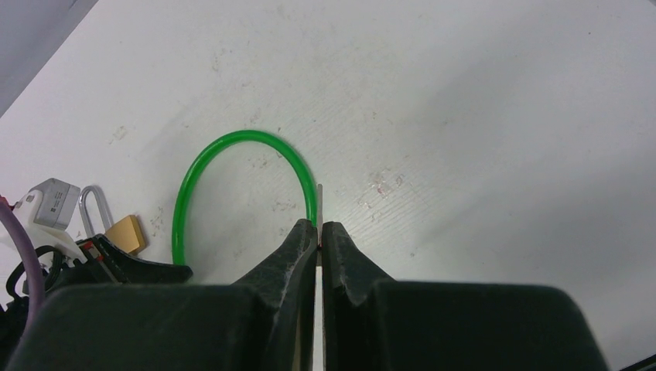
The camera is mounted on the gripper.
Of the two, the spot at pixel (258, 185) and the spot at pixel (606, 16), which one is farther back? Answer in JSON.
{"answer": "spot at pixel (258, 185)"}

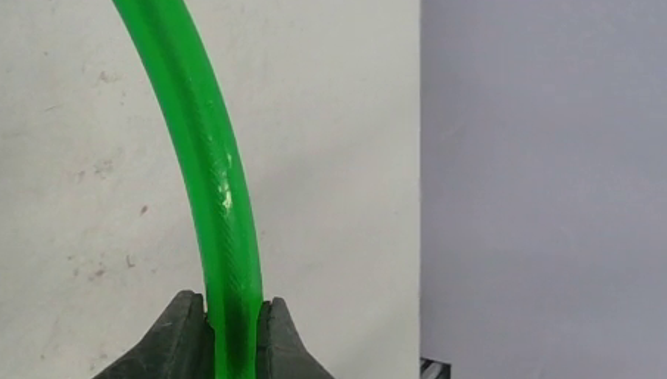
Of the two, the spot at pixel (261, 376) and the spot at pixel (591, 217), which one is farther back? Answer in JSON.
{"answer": "spot at pixel (591, 217)"}

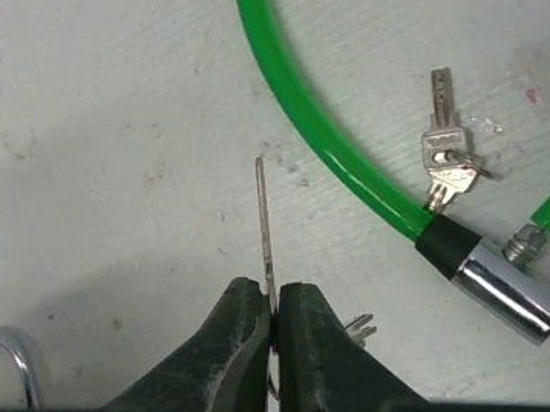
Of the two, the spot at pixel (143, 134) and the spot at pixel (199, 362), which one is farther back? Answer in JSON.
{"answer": "spot at pixel (143, 134)"}

